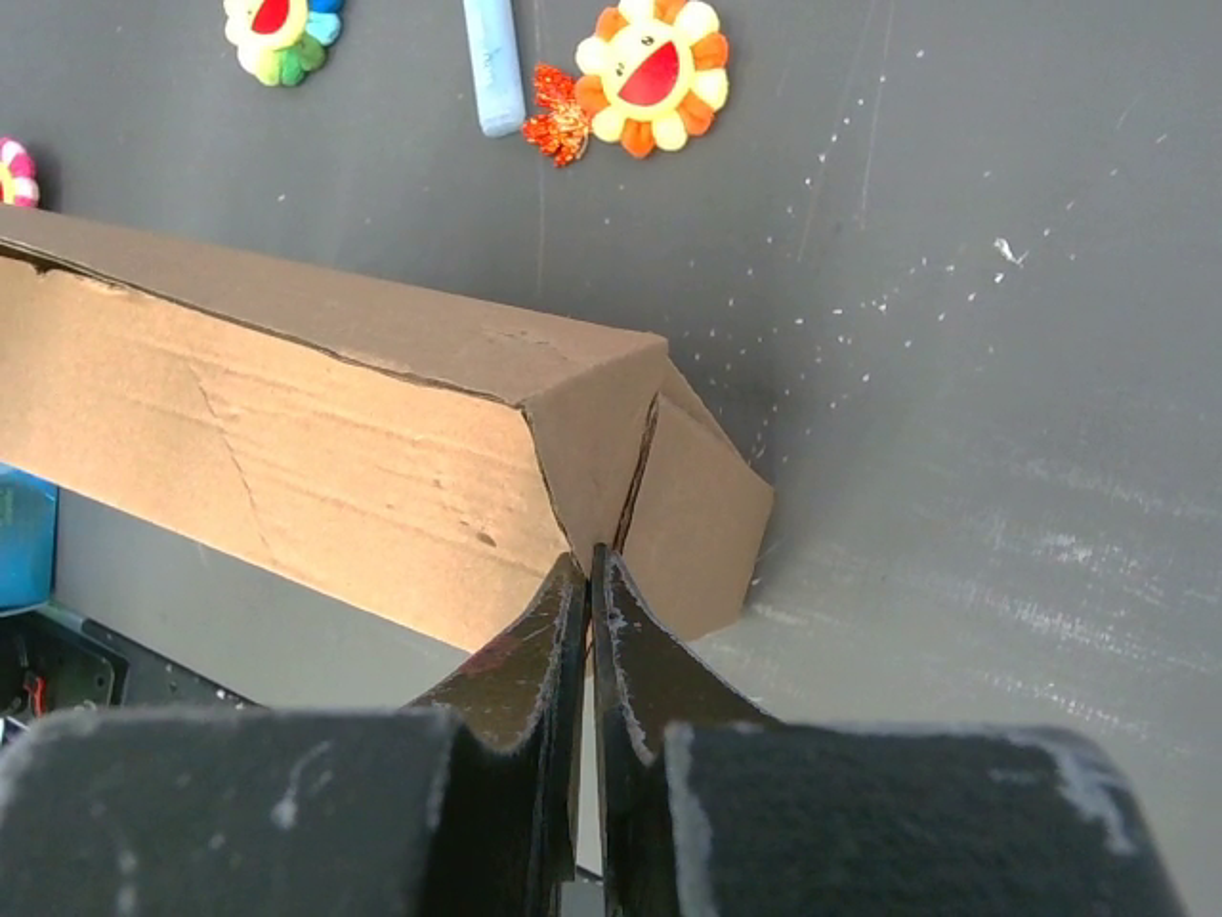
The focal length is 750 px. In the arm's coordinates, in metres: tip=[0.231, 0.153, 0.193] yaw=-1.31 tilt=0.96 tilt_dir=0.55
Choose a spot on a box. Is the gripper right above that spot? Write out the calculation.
Box: at (401, 447)
Where the gripper would land: (701, 538)
Error right in the picture ≈ -0.048 m
Error up in the picture ≈ 0.024 m
Picture right, in the arm's axes = (cos(yaw), sin(yaw)) = (cos(-1.31), sin(-1.31)) = (0.258, -0.966)
Picture up, in the arm's axes = (-sin(yaw), cos(yaw)) = (0.966, 0.258)
Move = error right × picture right + error up × picture up = -0.048 × (0.258, -0.966) + 0.024 × (0.966, 0.258) = (0.011, 0.053) m
New position = tip + move = (0.231, 0.153) + (0.011, 0.053) = (0.242, 0.206) m
Distance to move = √(0.011² + 0.053²) = 0.054 m
Lined up (within 0.02 m)? 0.054 ≥ 0.02, so no
